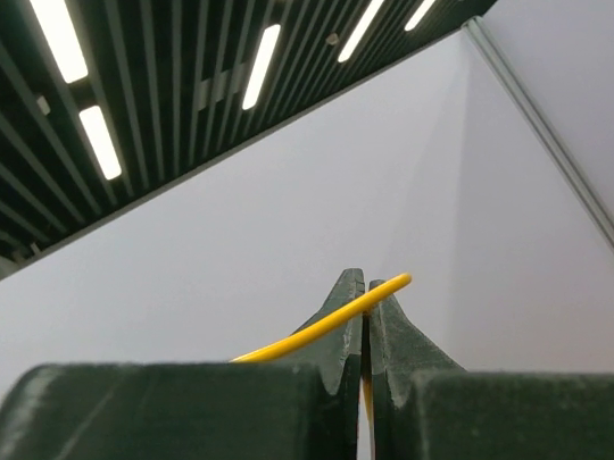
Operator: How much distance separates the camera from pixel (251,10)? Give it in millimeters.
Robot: 3049
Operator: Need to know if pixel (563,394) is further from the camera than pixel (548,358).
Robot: nope
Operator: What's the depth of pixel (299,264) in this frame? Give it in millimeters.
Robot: 838
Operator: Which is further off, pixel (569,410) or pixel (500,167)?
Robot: pixel (500,167)
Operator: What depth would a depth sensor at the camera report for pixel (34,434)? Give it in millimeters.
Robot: 34
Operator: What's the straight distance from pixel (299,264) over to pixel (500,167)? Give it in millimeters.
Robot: 477
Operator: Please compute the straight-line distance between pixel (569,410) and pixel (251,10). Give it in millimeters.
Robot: 3327
